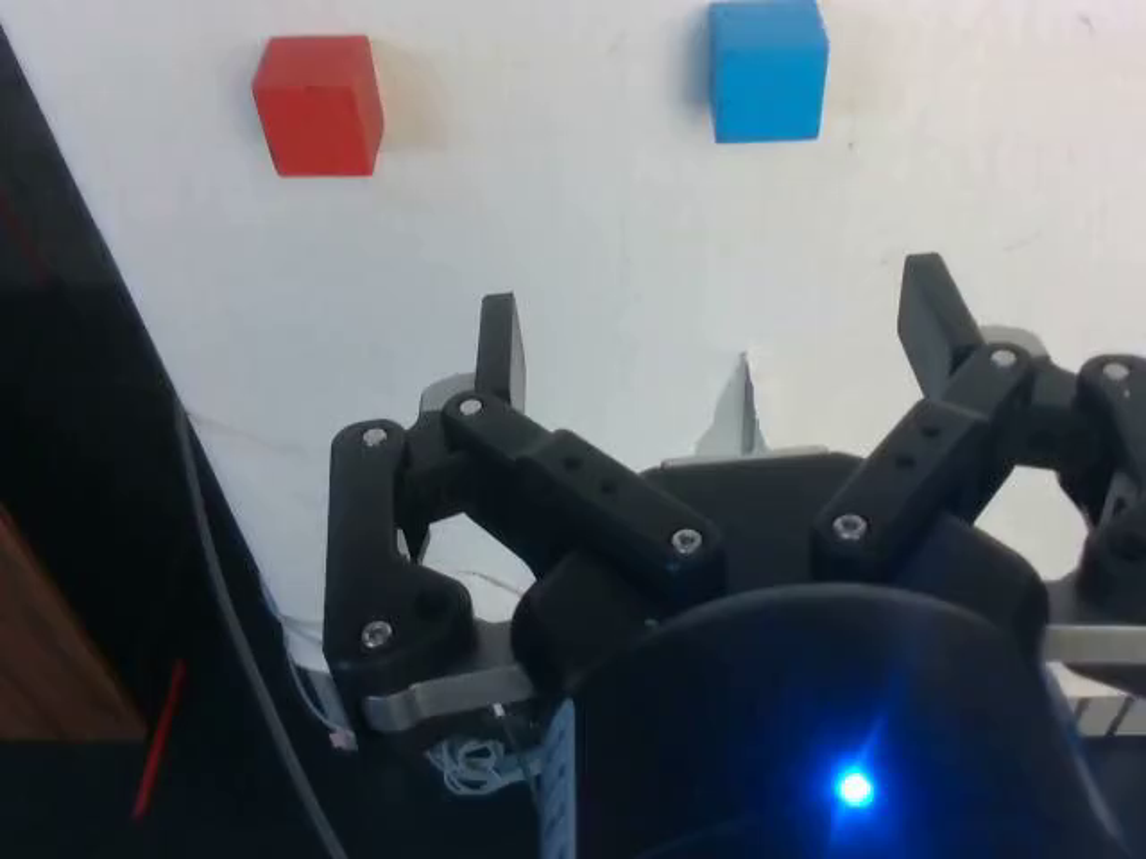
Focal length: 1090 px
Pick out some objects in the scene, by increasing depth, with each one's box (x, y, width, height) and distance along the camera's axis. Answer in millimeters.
- blue cube: [709, 0, 120, 143], 492 mm
- red cube: [252, 36, 131, 141], 518 mm

